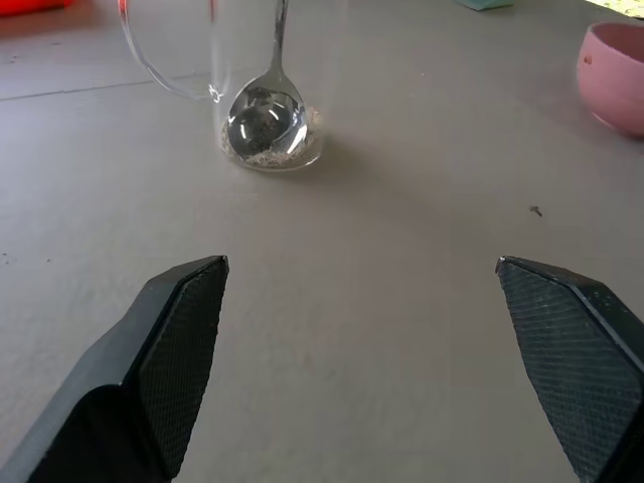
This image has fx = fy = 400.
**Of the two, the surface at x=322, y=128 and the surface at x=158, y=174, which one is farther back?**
The surface at x=322, y=128.

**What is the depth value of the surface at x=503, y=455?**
123mm.

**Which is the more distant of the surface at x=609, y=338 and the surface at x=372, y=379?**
The surface at x=372, y=379.

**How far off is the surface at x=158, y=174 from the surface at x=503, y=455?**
189mm.

